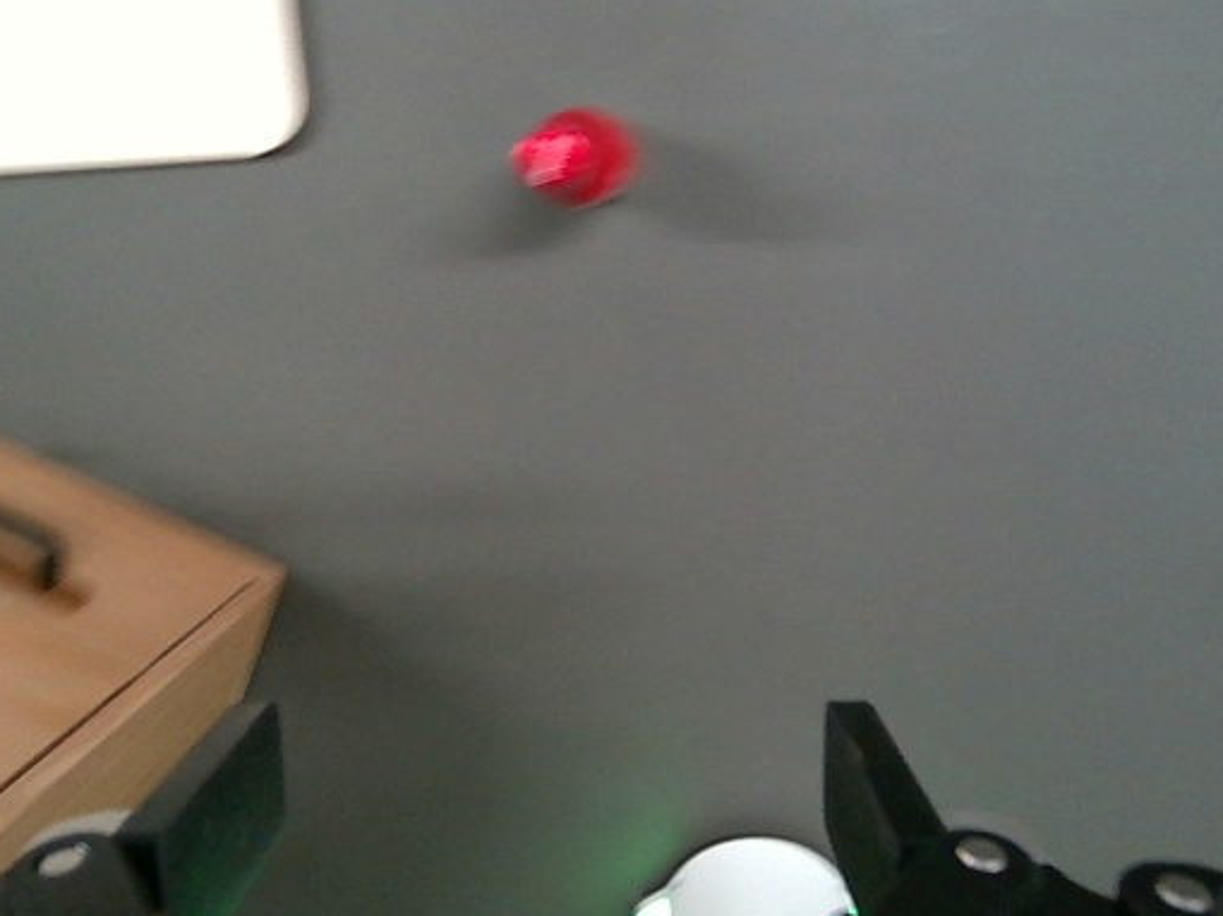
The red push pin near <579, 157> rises 14.1 cm from the tabletop.
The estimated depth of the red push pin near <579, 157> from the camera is 47.0 cm.
